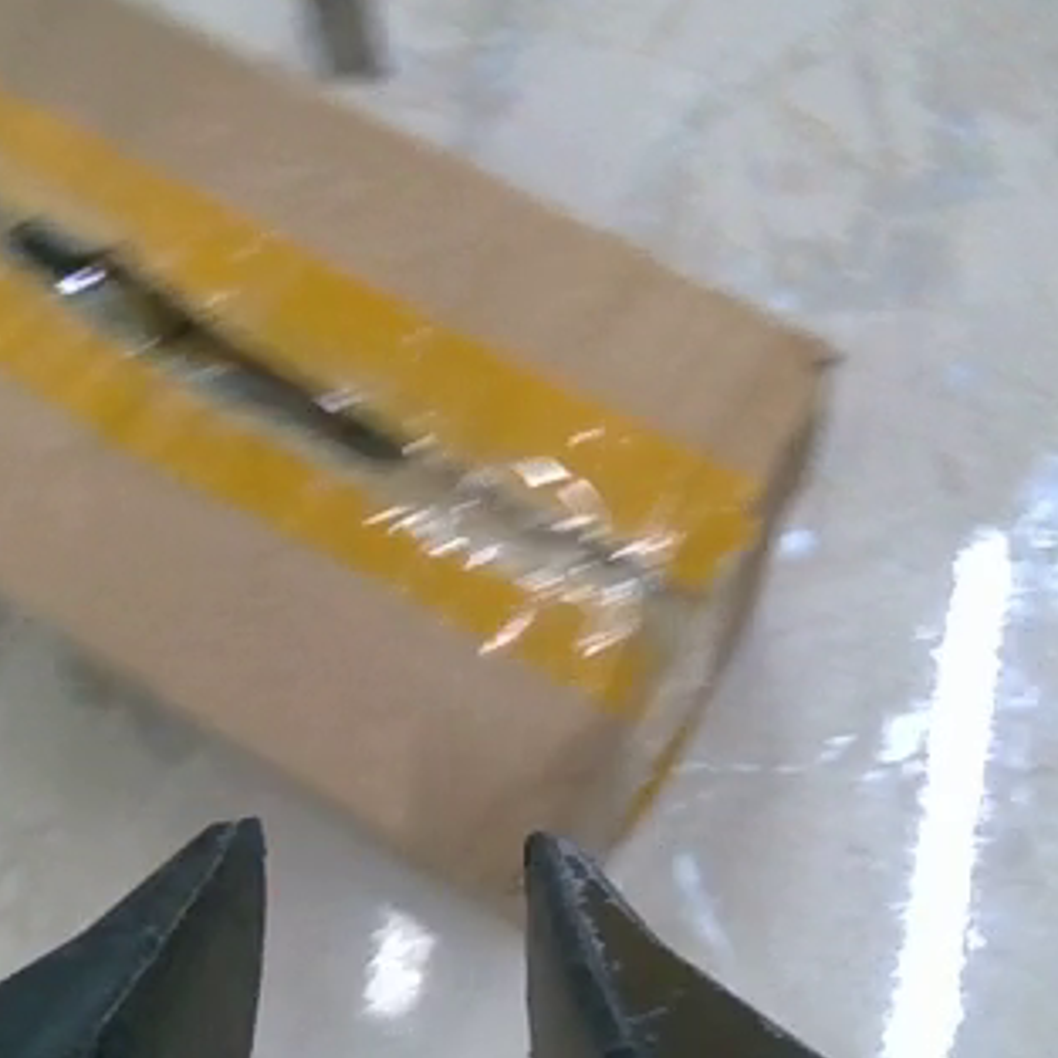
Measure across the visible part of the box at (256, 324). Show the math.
Real size ≈ 11.5 cm
Edge pixels: (89, 653), (362, 117)
Size in pixels = √((362 - 89)² + (653 - 117)²) = 602 px
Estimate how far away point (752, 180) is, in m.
0.407
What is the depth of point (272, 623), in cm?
22.1
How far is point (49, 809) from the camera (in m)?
0.361
